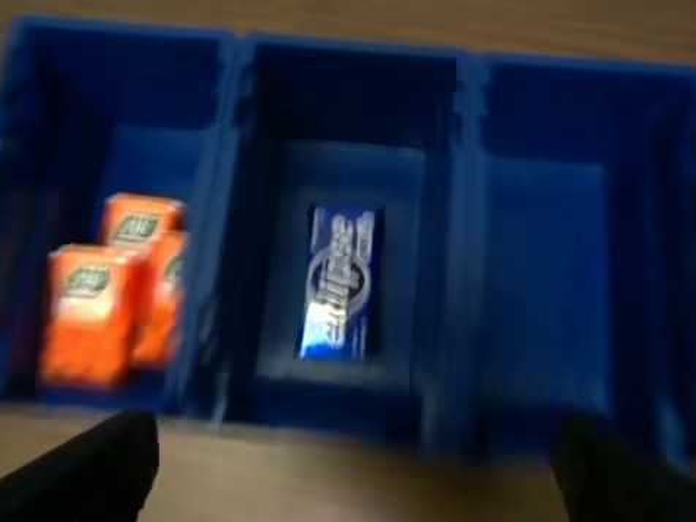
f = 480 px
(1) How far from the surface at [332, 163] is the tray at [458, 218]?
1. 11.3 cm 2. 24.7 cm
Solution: 1.
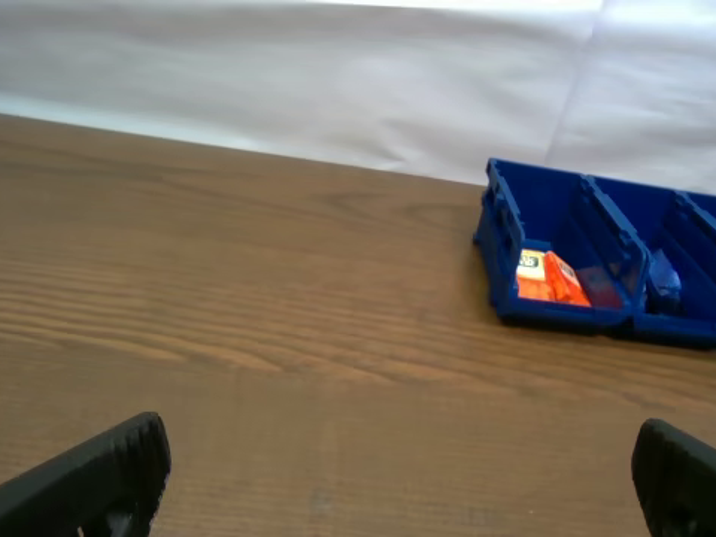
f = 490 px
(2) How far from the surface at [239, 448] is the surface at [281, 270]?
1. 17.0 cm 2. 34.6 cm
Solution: 1.
